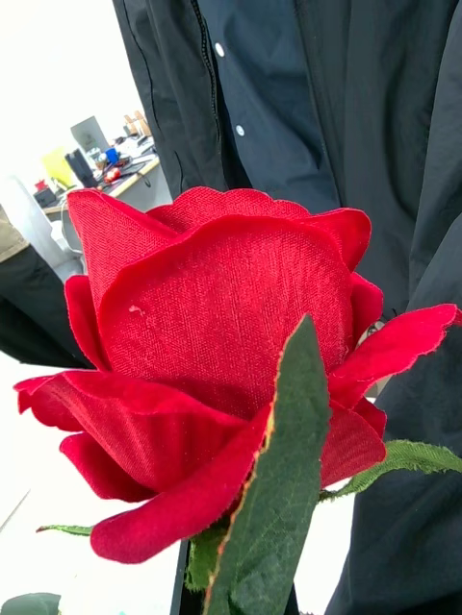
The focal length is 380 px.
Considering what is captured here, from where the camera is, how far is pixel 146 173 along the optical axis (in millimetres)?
1993

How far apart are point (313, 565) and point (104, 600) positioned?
0.23 m

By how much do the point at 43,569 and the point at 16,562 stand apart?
0.05 metres

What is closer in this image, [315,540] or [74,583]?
[315,540]

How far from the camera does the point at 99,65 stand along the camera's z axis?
2382 mm

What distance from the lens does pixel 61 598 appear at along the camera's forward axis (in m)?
0.41

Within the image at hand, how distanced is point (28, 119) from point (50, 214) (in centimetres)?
55.4

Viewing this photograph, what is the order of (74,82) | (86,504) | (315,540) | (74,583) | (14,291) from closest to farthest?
(315,540)
(74,583)
(86,504)
(14,291)
(74,82)

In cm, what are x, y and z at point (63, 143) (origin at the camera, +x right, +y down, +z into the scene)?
(-99.6, -101.2, 229.2)

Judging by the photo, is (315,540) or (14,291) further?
(14,291)

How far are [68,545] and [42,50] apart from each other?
254.7 centimetres

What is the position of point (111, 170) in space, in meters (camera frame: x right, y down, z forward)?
(-0.638, -0.769, 2.090)

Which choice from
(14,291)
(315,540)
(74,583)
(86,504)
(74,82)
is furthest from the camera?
(74,82)

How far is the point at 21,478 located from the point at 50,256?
1.51m

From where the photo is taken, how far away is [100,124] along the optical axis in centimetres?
247.5

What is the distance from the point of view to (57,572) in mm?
445

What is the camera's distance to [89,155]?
7.693 feet

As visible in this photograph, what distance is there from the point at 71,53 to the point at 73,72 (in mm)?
101

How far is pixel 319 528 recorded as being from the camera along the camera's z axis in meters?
0.38

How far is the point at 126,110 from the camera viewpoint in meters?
2.61

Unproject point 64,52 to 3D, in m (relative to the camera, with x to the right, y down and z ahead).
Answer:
(-0.950, -1.516, 2.205)

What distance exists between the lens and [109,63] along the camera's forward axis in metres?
2.43
